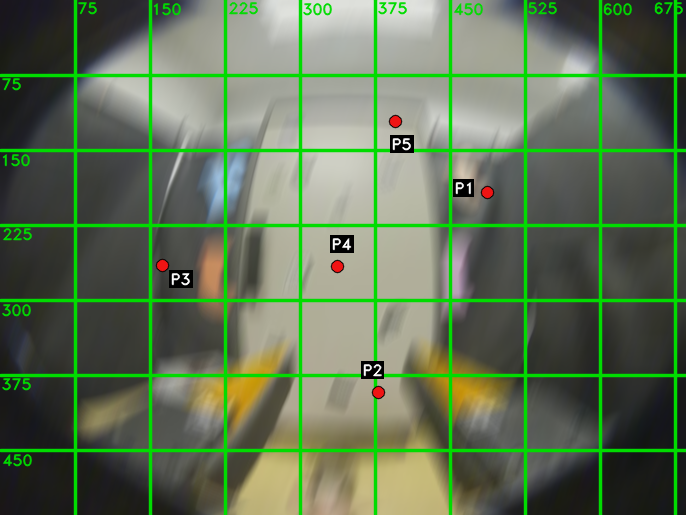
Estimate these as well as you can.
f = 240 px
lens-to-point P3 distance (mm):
885
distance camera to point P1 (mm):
955
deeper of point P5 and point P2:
point P5
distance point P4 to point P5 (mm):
426
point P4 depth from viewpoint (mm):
410
